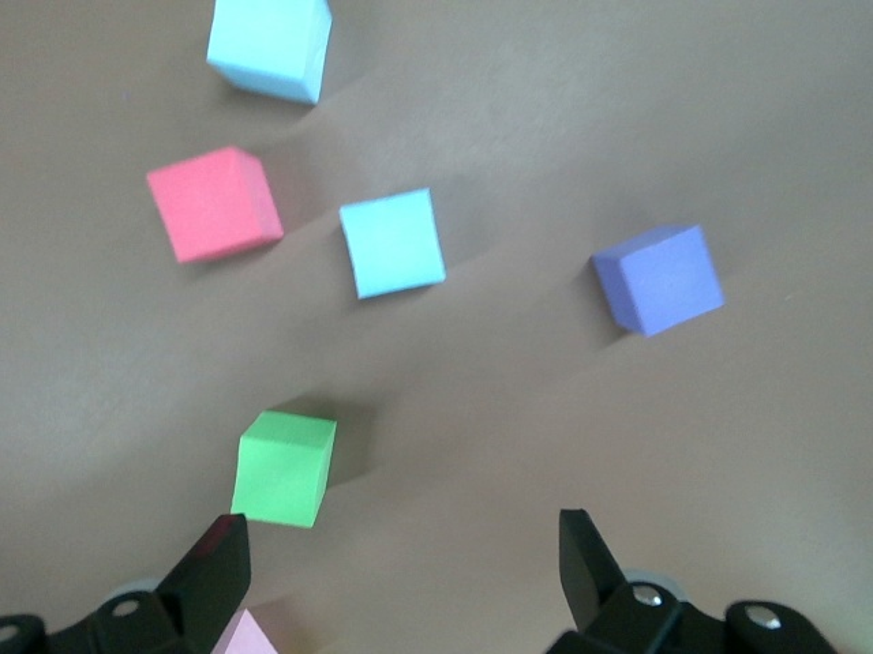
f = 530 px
If the image were spun a whole turn in its own plane, would the red block at (214, 203) lie to the right or left of the light blue block at (393, 241)?
=> left
Measuring horizontal pixel position from the image's left edge, is the red block at (214, 203) nearer to that edge than the light blue block at (393, 241)?
=> yes
Cropping away the lower part of the picture bit by bit, which of the red block at (214, 203) or the green block at (284, 466) is the last to remain?
=> the red block
